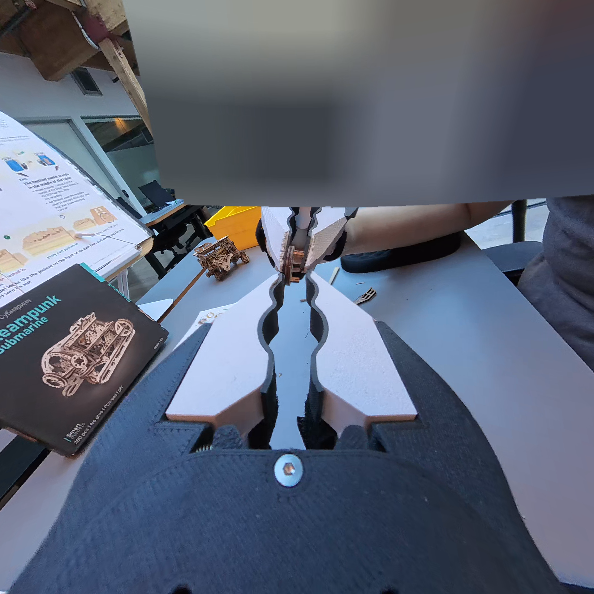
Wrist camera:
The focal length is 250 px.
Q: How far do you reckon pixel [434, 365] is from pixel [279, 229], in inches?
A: 7.8 in
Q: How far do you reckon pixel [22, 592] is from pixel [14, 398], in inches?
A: 14.0 in
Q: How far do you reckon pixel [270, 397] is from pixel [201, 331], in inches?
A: 1.4 in
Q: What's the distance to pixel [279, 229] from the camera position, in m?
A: 0.165 m
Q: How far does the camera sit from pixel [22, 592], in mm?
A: 40 mm
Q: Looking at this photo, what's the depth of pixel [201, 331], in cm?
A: 9.2 cm
